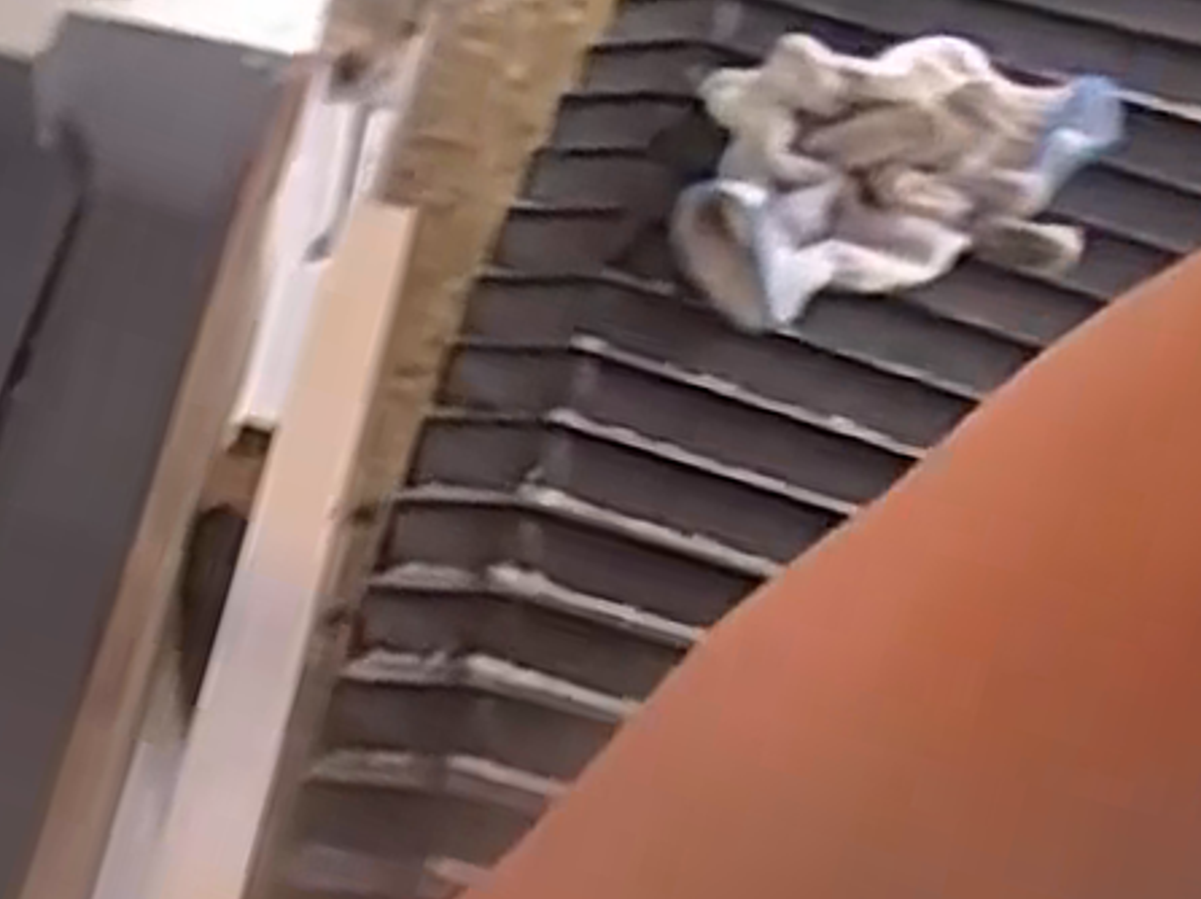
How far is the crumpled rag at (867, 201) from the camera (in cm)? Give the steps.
Edge pixels: (666, 226), (1081, 234)
Real span ≈ 15.6 cm
Apparent span = √((1081 - 666)² + (234 - 226)²) = 415 px
Focal length ≈ 1860 px
Distance from the camera = focal length · real span / apparent span = 1860 · 15.6 / 415 = 69.9 cm
